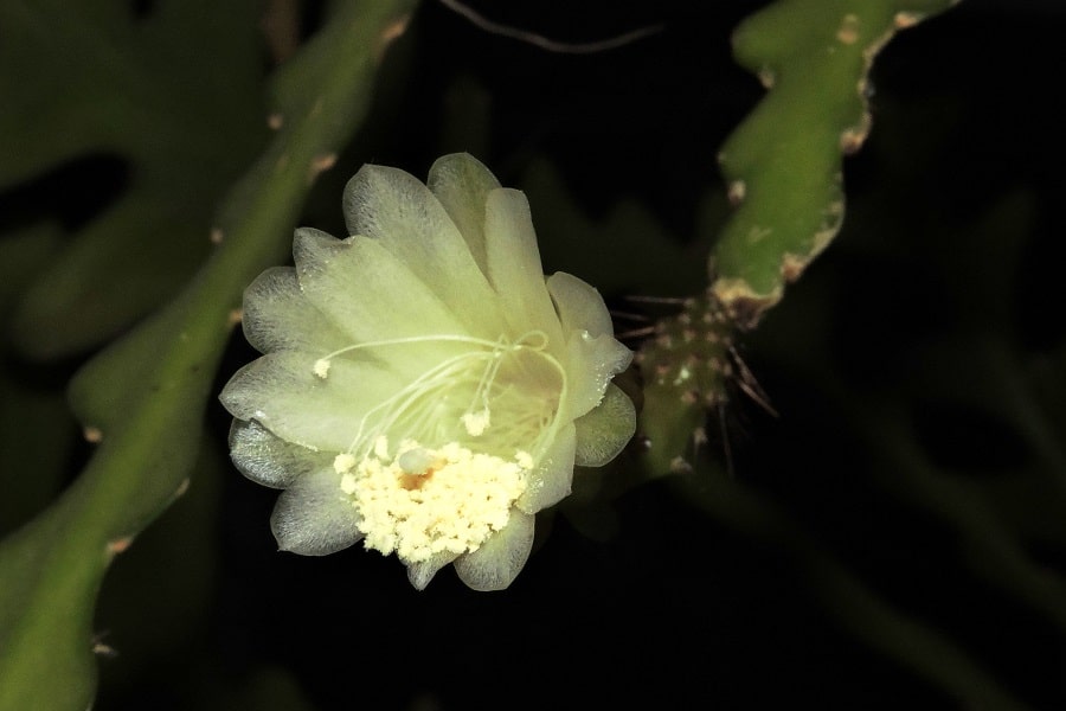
How long is the cluster of yellow anther at (431, 497) from one end to the other?
19 mm.
How wide does the cactus flower measure?
1) 30 mm 2) 46 mm
2)
The white flower petal at (309, 396) — how wide is it in reality?
10 mm.
